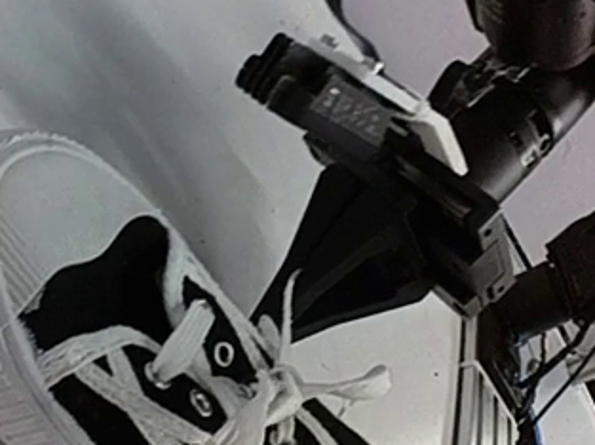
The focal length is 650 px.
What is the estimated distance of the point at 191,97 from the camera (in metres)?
0.340

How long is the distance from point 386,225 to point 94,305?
0.413 feet

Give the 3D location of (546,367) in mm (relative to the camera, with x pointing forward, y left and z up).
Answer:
(588, -241, -142)

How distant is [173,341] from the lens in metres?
0.177

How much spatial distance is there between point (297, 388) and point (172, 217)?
113mm

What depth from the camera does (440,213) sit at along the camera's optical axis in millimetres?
261

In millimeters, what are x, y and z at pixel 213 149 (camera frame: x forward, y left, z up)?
(340, 44, 39)

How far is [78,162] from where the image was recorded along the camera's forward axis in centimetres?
18.8

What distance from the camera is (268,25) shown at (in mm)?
484

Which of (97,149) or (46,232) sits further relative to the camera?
(97,149)

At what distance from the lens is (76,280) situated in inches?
6.62

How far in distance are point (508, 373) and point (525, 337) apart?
0.064 meters

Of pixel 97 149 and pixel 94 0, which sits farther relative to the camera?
pixel 94 0

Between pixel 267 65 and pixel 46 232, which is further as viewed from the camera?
pixel 267 65

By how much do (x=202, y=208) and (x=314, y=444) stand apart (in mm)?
143

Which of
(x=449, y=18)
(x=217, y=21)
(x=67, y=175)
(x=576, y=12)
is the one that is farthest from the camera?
(x=449, y=18)

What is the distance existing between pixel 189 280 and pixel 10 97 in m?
0.102

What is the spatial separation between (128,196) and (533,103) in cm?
18.0

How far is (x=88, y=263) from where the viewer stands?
174mm

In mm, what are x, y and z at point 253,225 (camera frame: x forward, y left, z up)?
(339, 23, -1)

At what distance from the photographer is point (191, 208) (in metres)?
0.298

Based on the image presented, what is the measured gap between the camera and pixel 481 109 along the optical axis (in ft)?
0.897

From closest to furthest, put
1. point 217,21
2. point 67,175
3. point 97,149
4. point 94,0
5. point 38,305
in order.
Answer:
point 38,305
point 67,175
point 97,149
point 94,0
point 217,21
